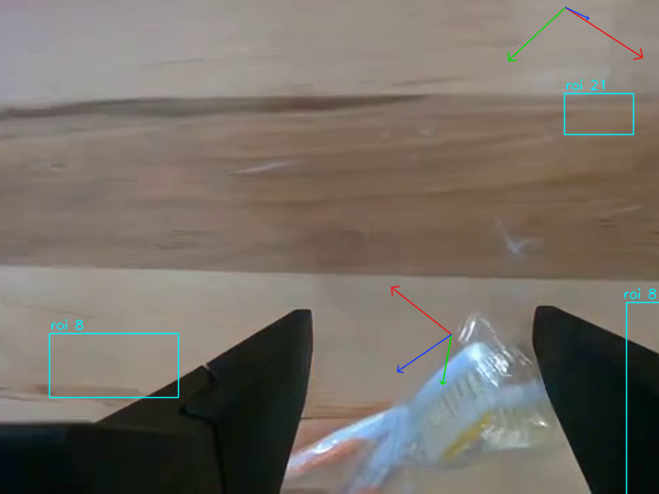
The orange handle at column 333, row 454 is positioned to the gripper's left.
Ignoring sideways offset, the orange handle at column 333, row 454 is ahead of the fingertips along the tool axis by 21 millimeters.
